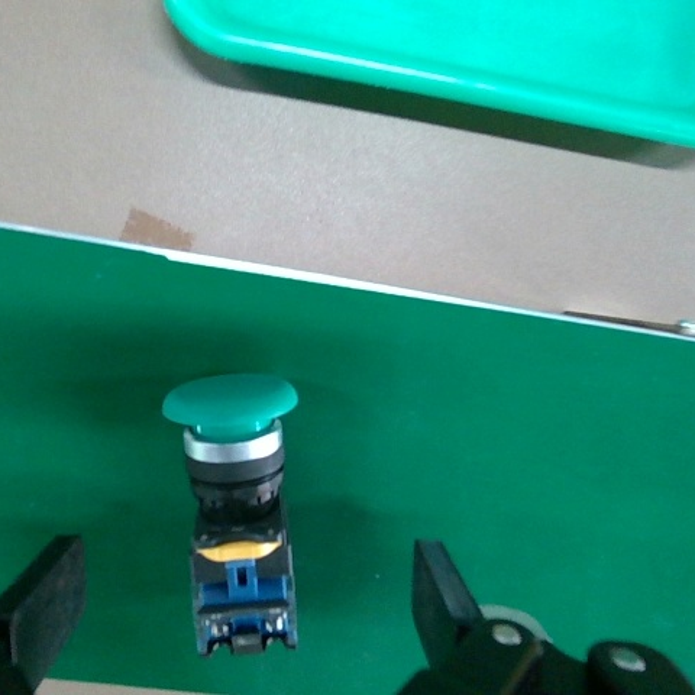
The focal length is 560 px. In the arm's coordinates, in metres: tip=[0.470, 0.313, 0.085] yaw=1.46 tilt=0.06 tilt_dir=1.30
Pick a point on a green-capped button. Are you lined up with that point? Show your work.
Green-capped button: pixel (235, 508)
Spot straight below the gripper: (253, 553)
Gap right in the picture ~ -0.005 m
Gap up in the picture ~ 0.020 m
Picture right, in the arm's axes = (cos(yaw), sin(yaw)) = (cos(1.46), sin(1.46)) = (0.111, 0.994)
Picture up, in the arm's axes = (-sin(yaw), cos(yaw)) = (-0.994, 0.111)
Move = gap right * picture right + gap up * picture up = -0.005 * (0.111, 0.994) + 0.020 * (-0.994, 0.111) = (-0.020, -0.003) m
Goal = tip + move = (0.470, 0.313) + (-0.020, -0.003) = (0.450, 0.310) m
Length of the move = sqrt((-0.020)**2 + (-0.003)**2) = 0.02022 m
Lined up (within 0.02 m)? 0.02022 >= 0.02, so no
